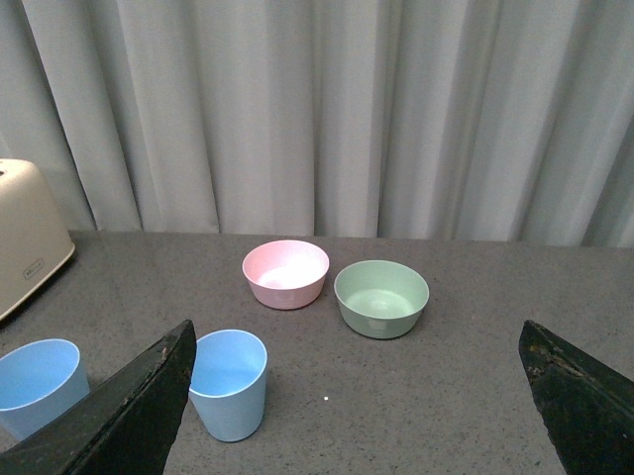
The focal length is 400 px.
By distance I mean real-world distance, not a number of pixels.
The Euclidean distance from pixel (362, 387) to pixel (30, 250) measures 48.0 centimeters.
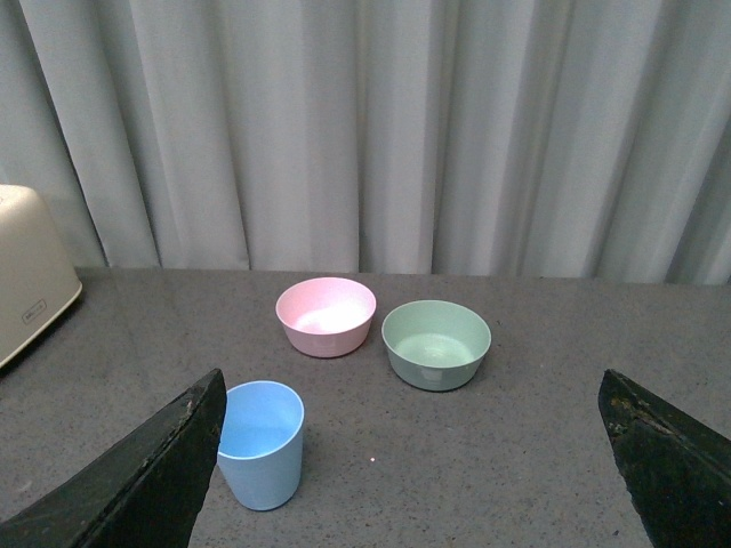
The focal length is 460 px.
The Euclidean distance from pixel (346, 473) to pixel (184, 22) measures 52.1 centimeters.
